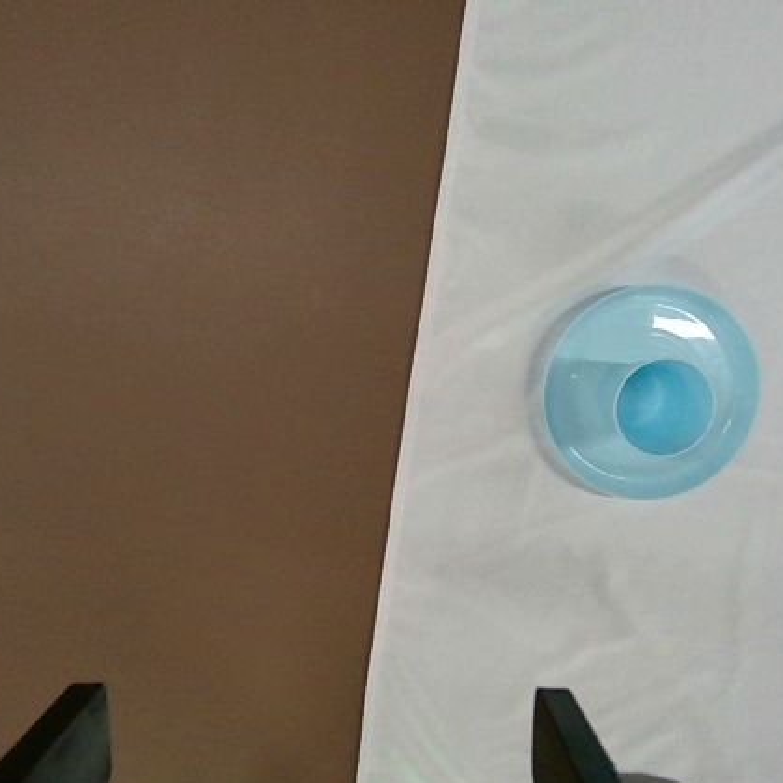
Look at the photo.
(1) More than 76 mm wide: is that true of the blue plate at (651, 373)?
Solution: yes
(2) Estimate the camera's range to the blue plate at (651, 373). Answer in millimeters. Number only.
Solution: 598
